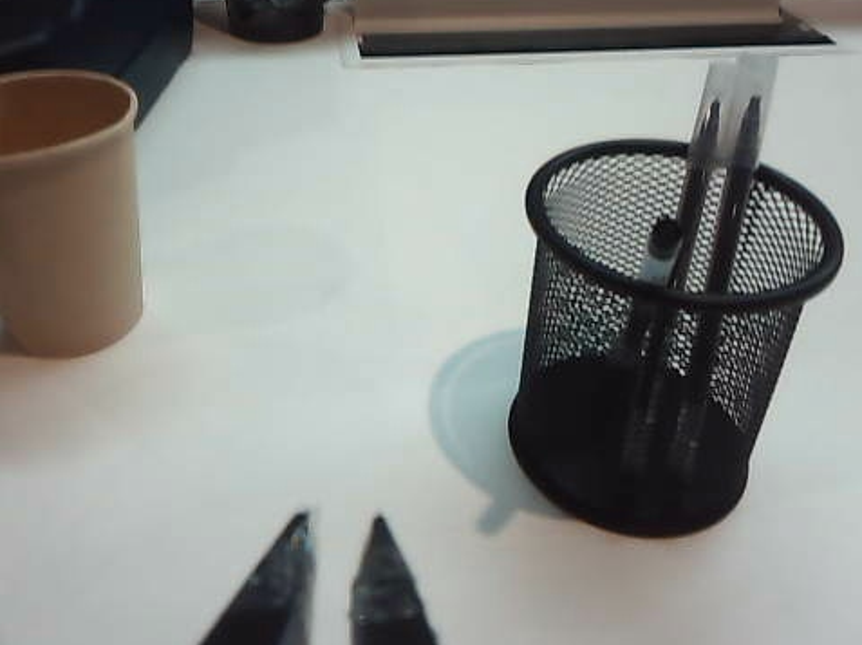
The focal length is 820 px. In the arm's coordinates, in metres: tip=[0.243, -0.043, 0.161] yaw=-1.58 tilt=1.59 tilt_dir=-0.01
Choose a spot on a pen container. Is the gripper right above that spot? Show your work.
Pen container: at (674, 329)
Spot straight below the gripper: below the image
Offset right in the image ≈ 0.076 m
Offset up in the image ≈ 0.116 m
Image right, in the arm's axes = (cos(yaw), sin(yaw)) = (cos(-1.58), sin(-1.58)) = (-0.009, -1.000)
Image up, in the arm's axes = (-sin(yaw), cos(yaw)) = (1.000, -0.009)
Move = offset right * image right + offset up * image up = 0.076 * (-0.009, -1.000) + 0.116 * (1.000, -0.009) = (0.115, -0.077) m
Target = tip + move = (0.243, -0.043) + (0.115, -0.077) = (0.358, -0.120) m
Distance to move = sqrt(0.115^2 + (-0.077)^2) = 0.138 m
Lined up (within 0.02 m)? 0.138 >= 0.02, so no
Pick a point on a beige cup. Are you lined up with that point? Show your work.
Beige cup: at (33, 221)
Spot straight below the gripper: below the image
Offset right in the image ≈ -0.128 m
Offset up in the image ≈ 0.185 m
Image right, in the arm's axes = (cos(yaw), sin(yaw)) = (cos(-1.58), sin(-1.58)) = (-0.009, -1.000)
Image up, in the arm's axes = (-sin(yaw), cos(yaw)) = (1.000, -0.009)
Move = offset right * image right + offset up * image up = -0.128 * (-0.009, -1.000) + 0.185 * (1.000, -0.009) = (0.186, 0.126) m
Target = tip + move = (0.243, -0.043) + (0.186, 0.126) = (0.429, 0.083) m
Distance to move = sqrt(0.186^2 + 0.126^2) = 0.225 m
Lined up (within 0.02 m)? 0.225 >= 0.02, so no
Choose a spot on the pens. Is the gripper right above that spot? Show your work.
Pens: at (741, 149)
Spot straight below the gripper: below the image
Offset right in the image ≈ 0.110 m
Offset up in the image ≈ 0.179 m
Image right, in the arm's axes = (cos(yaw), sin(yaw)) = (cos(-1.58), sin(-1.58)) = (-0.009, -1.000)
Image up, in the arm's axes = (-sin(yaw), cos(yaw)) = (1.000, -0.009)
Move = offset right * image right + offset up * image up = 0.110 * (-0.009, -1.000) + 0.179 * (1.000, -0.009) = (0.178, -0.112) m
Target = tip + move = (0.243, -0.043) + (0.178, -0.112) = (0.421, -0.155) m
Distance to move = sqrt(0.178^2 + (-0.112)^2) = 0.210 m
Lined up (within 0.02 m)? 0.210 >= 0.02, so no
